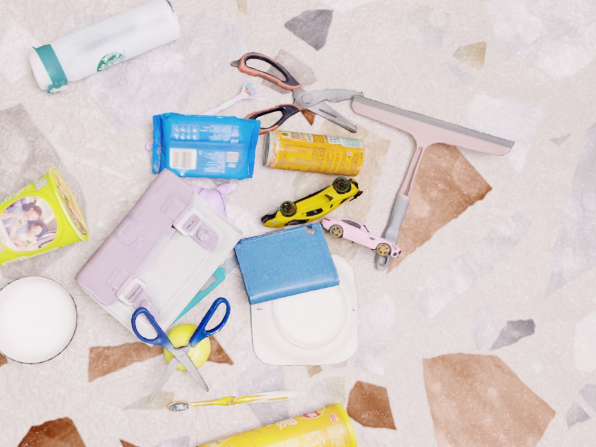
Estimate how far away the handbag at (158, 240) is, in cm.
79.9
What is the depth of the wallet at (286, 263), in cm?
84.7
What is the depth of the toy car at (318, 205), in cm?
87.3
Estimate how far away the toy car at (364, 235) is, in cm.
86.9
